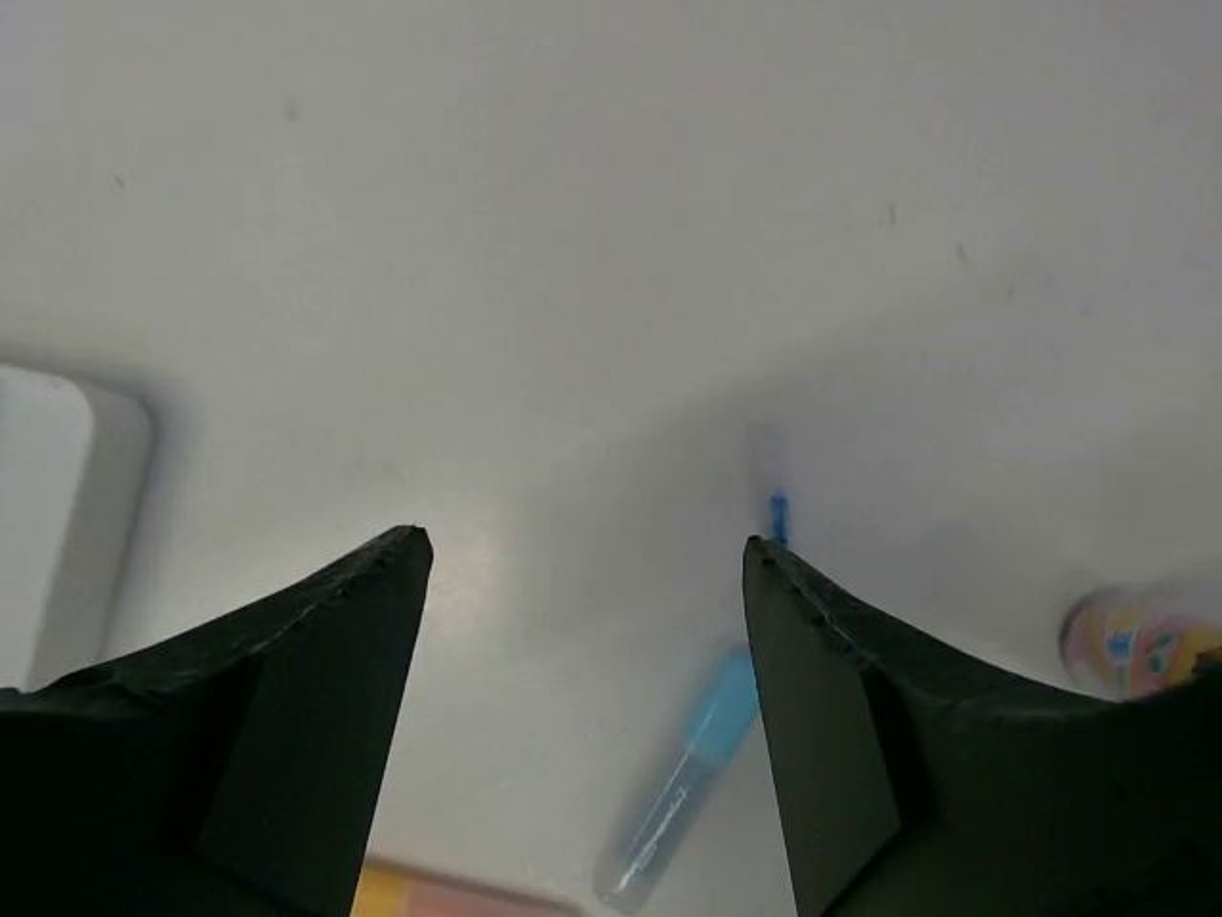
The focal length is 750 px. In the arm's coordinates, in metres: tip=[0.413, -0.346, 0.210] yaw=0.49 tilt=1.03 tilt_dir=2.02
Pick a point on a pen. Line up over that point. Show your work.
Pen: pixel (779, 512)
Where the gripper would land: (566, 561)
Offset right in the picture ≈ 0.096 m
Offset up in the picture ≈ 0.023 m
Picture right, in the arm's axes = (cos(yaw), sin(yaw)) = (cos(0.49), sin(0.49)) = (0.882, 0.471)
Picture up, in the arm's axes = (-sin(yaw), cos(yaw)) = (-0.471, 0.882)
Move = offset right × picture right + offset up × picture up = 0.096 × (0.882, 0.471) + 0.023 × (-0.471, 0.882) = (0.074, 0.066) m
Goal = tip + move = (0.413, -0.346) + (0.074, 0.066) = (0.487, -0.280) m
Distance to move = √(0.074² + 0.066²) = 0.099 m
Lined up to begin with (within 0.02 m)? 0.099 ≥ 0.02, so no
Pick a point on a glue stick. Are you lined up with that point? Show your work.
Glue stick: pixel (1127, 642)
Where the gripper would land: (566, 561)
Offset right in the picture ≈ 0.230 m
Offset up in the picture ≈ -0.031 m
Picture right, in the arm's axes = (cos(yaw), sin(yaw)) = (cos(0.49), sin(0.49)) = (0.882, 0.471)
Picture up, in the arm's axes = (-sin(yaw), cos(yaw)) = (-0.471, 0.882)
Move = offset right × picture right + offset up × picture up = 0.230 × (0.882, 0.471) + (-0.031) × (-0.471, 0.882) = (0.217, 0.081) m
Goal = tip + move = (0.413, -0.346) + (0.217, 0.081) = (0.630, -0.265) m
Distance to move = √(0.217² + 0.081²) = 0.232 m
Lined up (within 0.02 m)? 0.232 ≥ 0.02, so no
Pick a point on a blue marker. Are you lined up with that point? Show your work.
Blue marker: pixel (678, 812)
Where the gripper would land: (566, 561)
Offset right in the picture ≈ 0.050 m
Offset up in the picture ≈ -0.105 m
Picture right, in the arm's axes = (cos(yaw), sin(yaw)) = (cos(0.49), sin(0.49)) = (0.882, 0.471)
Picture up, in the arm's axes = (-sin(yaw), cos(yaw)) = (-0.471, 0.882)
Move = offset right × picture right + offset up × picture up = 0.050 × (0.882, 0.471) + (-0.105) × (-0.471, 0.882) = (0.094, -0.069) m
Goal = tip + move = (0.413, -0.346) + (0.094, -0.069) = (0.507, -0.415) m
Distance to move = √(0.094² + (-0.069)²) = 0.117 m
Lined up (within 0.02 m)? 0.117 ≥ 0.02, so no
